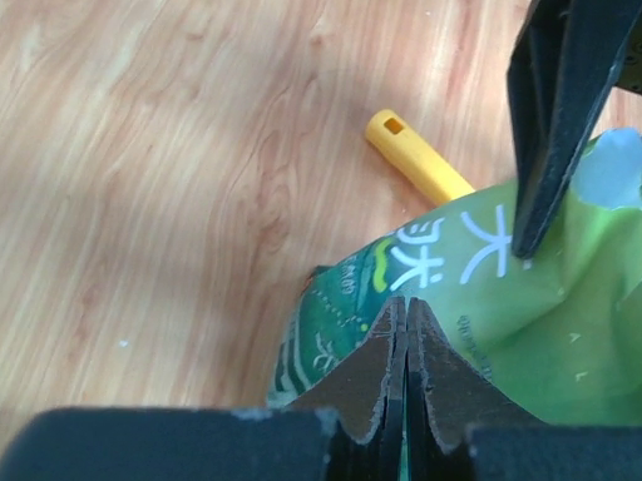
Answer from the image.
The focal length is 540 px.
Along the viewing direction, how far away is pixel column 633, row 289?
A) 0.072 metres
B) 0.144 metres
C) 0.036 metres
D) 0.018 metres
B
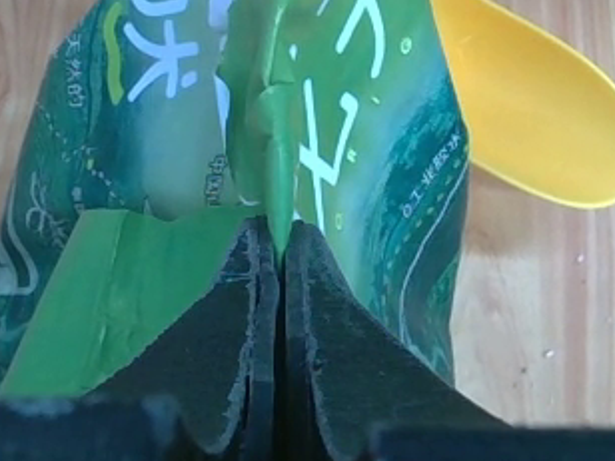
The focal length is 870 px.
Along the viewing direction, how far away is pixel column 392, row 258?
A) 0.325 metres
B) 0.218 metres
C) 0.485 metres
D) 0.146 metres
B
